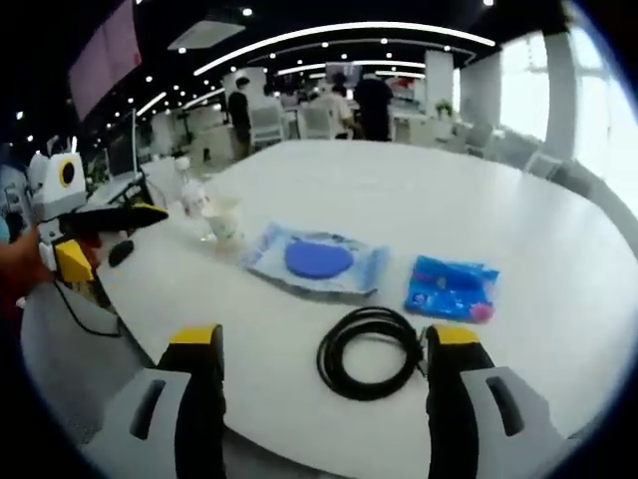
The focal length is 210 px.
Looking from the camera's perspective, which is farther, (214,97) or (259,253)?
(214,97)

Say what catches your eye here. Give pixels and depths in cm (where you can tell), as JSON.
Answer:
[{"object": "small blue printed pouch", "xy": [452, 289], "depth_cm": 24.4}, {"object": "small pale cup", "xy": [226, 222], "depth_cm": 33.3}, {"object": "white desk", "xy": [419, 190], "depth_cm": 52.1}, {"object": "coiled black cable", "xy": [371, 351]}]

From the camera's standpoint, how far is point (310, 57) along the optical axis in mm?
4106

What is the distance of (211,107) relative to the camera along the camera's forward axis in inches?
164.50

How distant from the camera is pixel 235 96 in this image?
2687mm

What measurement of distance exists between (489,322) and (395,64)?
6134 millimetres

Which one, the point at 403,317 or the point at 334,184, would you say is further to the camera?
the point at 334,184

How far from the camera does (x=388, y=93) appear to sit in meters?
2.08

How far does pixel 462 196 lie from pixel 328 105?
2.33m

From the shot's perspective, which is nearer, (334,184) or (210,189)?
(334,184)

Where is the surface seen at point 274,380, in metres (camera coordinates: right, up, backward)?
(-0.051, -0.155, -0.185)

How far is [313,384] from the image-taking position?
7.12 inches

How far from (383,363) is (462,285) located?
0.15 meters

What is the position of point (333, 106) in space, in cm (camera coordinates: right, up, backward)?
(13.4, 160.0, -224.8)

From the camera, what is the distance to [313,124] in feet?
8.58

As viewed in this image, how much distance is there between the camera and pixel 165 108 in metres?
3.65

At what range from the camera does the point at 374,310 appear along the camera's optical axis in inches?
9.63

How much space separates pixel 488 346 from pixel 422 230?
0.25m
